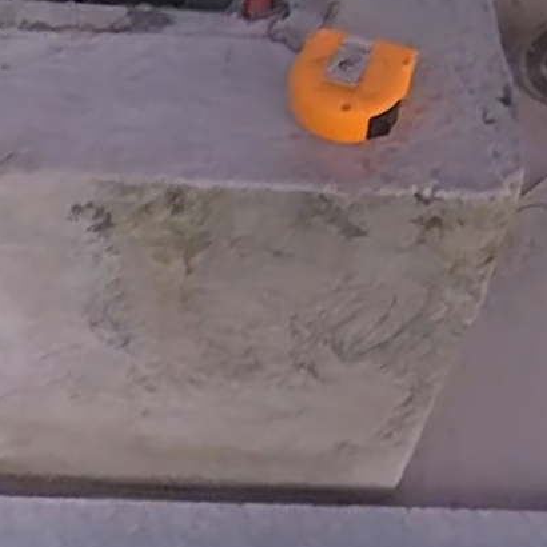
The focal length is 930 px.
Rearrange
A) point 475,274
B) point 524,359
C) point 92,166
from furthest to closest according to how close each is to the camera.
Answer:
point 524,359
point 475,274
point 92,166

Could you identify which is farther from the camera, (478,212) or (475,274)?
(475,274)

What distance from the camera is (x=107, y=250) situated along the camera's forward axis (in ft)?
1.634

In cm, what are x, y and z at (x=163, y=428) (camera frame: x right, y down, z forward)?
(-7.9, 11.1, 68.4)

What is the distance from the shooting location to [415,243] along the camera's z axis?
1.596 feet

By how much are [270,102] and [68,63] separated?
109 mm

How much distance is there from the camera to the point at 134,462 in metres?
0.727

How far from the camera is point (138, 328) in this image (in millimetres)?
562

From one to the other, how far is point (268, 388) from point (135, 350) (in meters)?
0.096

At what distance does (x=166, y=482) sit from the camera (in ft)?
2.478

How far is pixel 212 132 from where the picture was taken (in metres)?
0.465

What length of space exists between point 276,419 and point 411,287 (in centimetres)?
18.5

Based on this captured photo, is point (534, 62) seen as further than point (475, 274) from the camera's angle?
Yes

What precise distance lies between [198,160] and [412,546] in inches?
16.03

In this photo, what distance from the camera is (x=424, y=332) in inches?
22.07

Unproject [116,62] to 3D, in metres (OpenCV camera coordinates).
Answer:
(-0.083, -0.112, 0.482)

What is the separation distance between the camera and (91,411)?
0.653m

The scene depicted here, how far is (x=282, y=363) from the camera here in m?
0.593

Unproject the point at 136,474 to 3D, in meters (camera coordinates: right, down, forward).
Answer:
(-0.106, 0.153, 0.738)

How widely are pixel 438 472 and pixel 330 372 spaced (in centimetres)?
27.1

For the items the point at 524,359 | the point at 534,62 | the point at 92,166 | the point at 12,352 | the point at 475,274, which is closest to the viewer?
the point at 92,166

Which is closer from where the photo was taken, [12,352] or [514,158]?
[514,158]

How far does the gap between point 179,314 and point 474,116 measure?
0.204m
